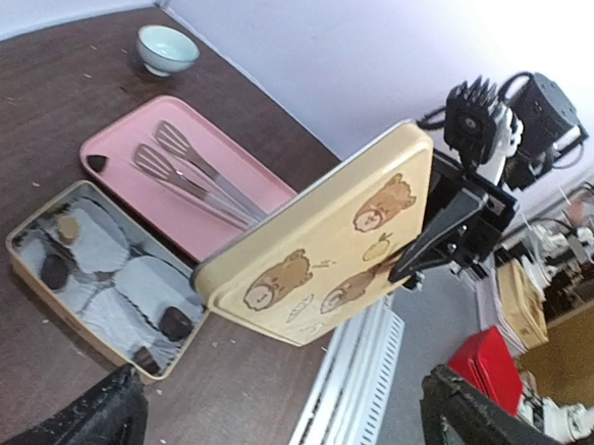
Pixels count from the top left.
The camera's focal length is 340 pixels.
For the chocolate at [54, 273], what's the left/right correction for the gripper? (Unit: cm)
left by 23 cm
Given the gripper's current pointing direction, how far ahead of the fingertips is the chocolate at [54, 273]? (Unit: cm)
17 cm
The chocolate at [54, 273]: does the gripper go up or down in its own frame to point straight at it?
down
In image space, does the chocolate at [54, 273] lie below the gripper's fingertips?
no
